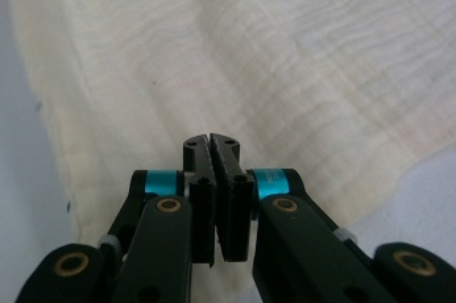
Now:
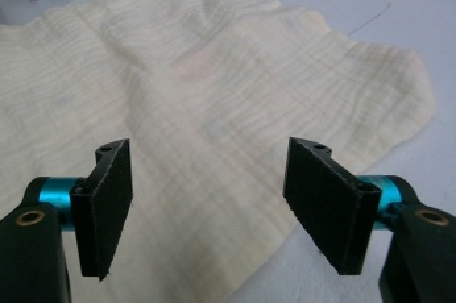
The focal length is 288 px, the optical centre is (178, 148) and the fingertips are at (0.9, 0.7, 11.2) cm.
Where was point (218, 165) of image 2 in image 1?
[310, 84]
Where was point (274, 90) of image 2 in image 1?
[388, 5]
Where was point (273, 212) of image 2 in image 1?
[381, 151]
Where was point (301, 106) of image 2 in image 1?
[420, 29]
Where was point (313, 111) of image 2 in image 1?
[436, 37]
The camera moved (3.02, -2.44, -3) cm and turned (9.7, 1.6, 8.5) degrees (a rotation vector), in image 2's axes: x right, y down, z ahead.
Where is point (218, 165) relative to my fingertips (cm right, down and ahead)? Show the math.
In image 1: (310, 84)
Lens distortion: small
Without the rotation = (310, 84) rotated by (-9.7, -1.6, -8.5) degrees = (290, 117)
Disparity in x = 290 - 218 = 72 px
Pixels from centre = 290 - 178 = 112 px
Depth = (focal length * move right - pixels from centre * move ahead) / disparity = (288 * 3.02 - 112 * (-3)) / 72 = (869.76 - (-336)) / 72 = 1205.76 / 72 = 16.7 cm
Right of the camera = (x - centre x) * depth / focal length = (218 - 178) * 16.7 / 288 = 2.3 cm
Down from the camera = (y - centre y) * depth / focal length = (165 - 148) * 16.7 / 288 = 1.0 cm
From the fingertips = (right, down, depth) - fingertips = (2.3, 1.0, 16.7) - (0.9, 0.7, 11.2) = (1.4, 0.3, 5.5) cm
Is that point where the fingertips would close? no
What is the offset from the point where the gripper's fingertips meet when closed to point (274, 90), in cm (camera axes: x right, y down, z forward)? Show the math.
In image 1: (388, 5)
Lens distortion: small
Without the rotation = (388, 5) rotated by (-9.7, -1.6, -8.5) degrees = (344, 38)
Disparity in x = 344 - 274 = 70 px
Pixels from centre = 344 - 178 = 166 px
Depth = (focal length * move right - pixels from centre * move ahead) / disparity = (288 * 3.02 - 166 * (-3)) / 70 = (869.76 - (-498)) / 70 = 1367.76 / 70 = 19.5 cm
Right of the camera = (x - centre x) * depth / focal length = (274 - 178) * 19.5 / 288 = 6.5 cm
Down from the camera = (y - centre y) * depth / focal length = (90 - 148) * 19.5 / 288 = -3.9 cm
From the fingertips = (right, down, depth) - fingertips = (6.5, -3.9, 19.5) - (0.9, 0.7, 11.2) = (5.6, -4.6, 8.3) cm
Is that point where the fingertips would close? no
